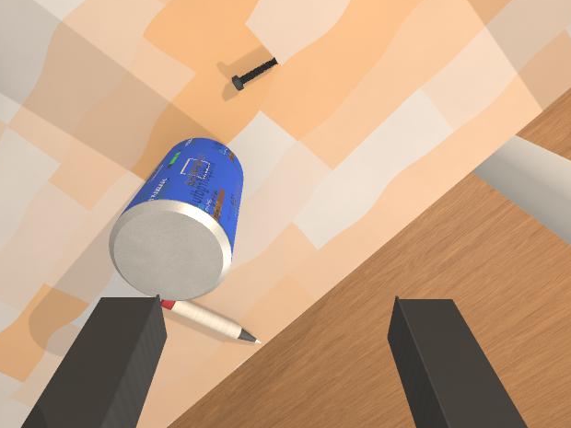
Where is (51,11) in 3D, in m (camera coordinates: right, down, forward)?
(-0.158, -0.137, 0.250)

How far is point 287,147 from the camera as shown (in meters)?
0.301

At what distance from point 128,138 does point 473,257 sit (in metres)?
1.193

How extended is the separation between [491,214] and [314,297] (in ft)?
3.199

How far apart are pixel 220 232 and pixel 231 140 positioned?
12.0 centimetres

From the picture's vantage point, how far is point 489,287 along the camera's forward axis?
1272mm

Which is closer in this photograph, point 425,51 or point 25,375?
point 425,51

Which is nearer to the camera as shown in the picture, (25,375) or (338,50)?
(338,50)

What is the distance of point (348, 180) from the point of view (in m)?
0.316

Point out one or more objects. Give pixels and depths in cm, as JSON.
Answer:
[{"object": "marker", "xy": [208, 319], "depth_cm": 36.5}, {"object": "can", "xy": [181, 223], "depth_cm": 19.1}, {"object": "bolt", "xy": [252, 74], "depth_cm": 26.7}]

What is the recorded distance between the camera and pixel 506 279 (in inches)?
49.54

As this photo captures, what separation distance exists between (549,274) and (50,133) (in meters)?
1.469

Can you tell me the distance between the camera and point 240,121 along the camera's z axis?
28.9 centimetres

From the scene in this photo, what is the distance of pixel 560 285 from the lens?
50.44 inches

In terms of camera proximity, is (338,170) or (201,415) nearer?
(338,170)

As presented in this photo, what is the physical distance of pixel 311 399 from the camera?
59.24 inches

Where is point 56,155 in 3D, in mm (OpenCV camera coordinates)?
(-182, -47, 295)

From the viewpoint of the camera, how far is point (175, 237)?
0.194 metres
